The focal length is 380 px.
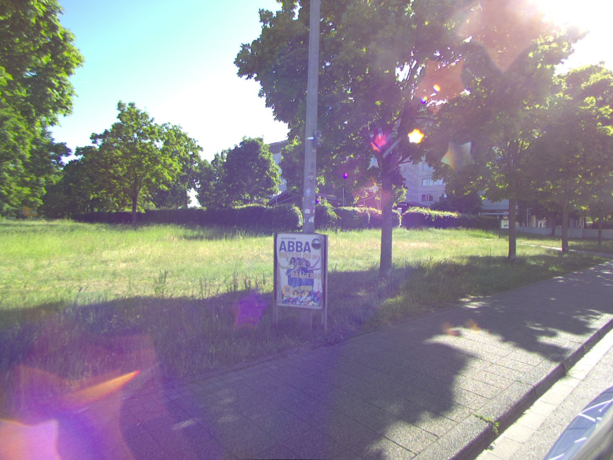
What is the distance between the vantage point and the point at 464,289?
8.19 meters

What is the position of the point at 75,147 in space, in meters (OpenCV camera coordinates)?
(-16.56, -5.71, 26.27)

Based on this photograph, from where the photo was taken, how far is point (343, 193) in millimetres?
35959

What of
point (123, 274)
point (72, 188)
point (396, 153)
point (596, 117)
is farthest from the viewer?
point (72, 188)

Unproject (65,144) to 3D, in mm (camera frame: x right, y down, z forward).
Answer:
(-17135, -5841, 26078)

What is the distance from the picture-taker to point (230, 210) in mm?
32304

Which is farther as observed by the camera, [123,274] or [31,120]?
[123,274]

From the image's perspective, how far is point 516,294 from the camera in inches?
316

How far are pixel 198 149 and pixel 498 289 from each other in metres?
49.1

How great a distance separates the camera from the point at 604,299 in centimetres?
798

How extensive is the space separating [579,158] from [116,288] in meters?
14.7

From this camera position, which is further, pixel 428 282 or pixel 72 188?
pixel 72 188

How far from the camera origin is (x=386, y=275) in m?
8.69

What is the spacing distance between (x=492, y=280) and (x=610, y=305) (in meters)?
2.22

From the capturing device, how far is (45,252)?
505 inches

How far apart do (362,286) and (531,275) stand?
596 cm

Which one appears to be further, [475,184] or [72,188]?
[72,188]

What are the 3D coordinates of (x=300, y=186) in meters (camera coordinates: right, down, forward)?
(-0.50, -3.49, 31.71)

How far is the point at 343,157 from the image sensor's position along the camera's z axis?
27.2 ft

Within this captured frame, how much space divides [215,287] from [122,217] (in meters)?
50.0

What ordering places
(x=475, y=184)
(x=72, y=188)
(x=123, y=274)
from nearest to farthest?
1. (x=123, y=274)
2. (x=475, y=184)
3. (x=72, y=188)

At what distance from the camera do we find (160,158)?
25.9 meters

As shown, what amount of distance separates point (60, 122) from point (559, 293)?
1104 cm
